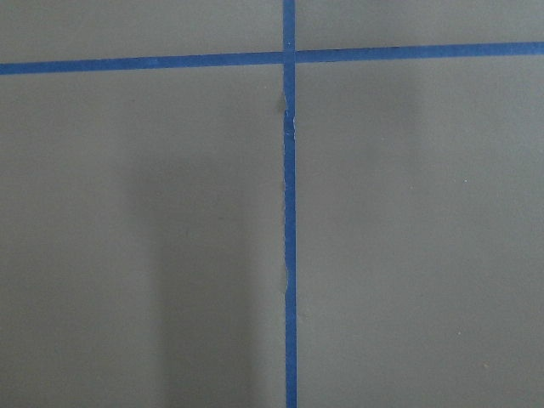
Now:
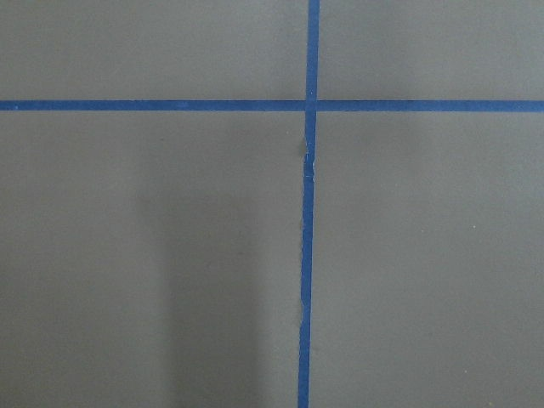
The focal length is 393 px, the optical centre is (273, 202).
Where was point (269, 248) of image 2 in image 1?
[250, 212]
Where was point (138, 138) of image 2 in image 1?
[108, 100]
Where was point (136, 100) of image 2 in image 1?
[103, 59]
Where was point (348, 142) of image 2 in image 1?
[329, 95]
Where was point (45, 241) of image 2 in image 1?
[16, 213]
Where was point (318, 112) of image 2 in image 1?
[297, 64]
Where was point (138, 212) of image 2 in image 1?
[112, 178]
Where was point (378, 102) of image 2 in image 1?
[361, 50]
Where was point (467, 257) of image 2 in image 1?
[459, 214]
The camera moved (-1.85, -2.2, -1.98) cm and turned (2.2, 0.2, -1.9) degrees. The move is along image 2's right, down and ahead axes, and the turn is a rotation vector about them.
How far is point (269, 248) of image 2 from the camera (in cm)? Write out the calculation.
Same point in image 1: (250, 212)
Lens distortion: small
With the camera's turn undone = (250, 212) rotated by (-2.2, -0.2, 1.9) degrees = (248, 226)
Parallax in y = 226 - 248 = -22 px
Pixels from centre = 226 - 202 = 24 px
Depth = (focal length * move down - pixels from centre * move ahead) / parallax = (393 * (-2.2) - 24 * (-1.98)) / (-22) = (-864.6 - (-47.52)) / (-22) = -817.08 / (-22) = 37.1 cm
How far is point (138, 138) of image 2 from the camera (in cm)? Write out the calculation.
Same point in image 1: (108, 100)
Lens distortion: small
With the camera's turn undone = (108, 100) rotated by (-2.2, -0.2, 1.9) degrees = (111, 110)
Parallax in y = 110 - 138 = -28 px
Pixels from centre = 110 - 202 = -92 px
Depth = (focal length * move down - pixels from centre * move ahead) / parallax = (393 * (-2.2) - (-92) * (-1.98)) / (-28) = (-864.6 - 182.16) / (-28) = -1046.76 / (-28) = 37.4 cm
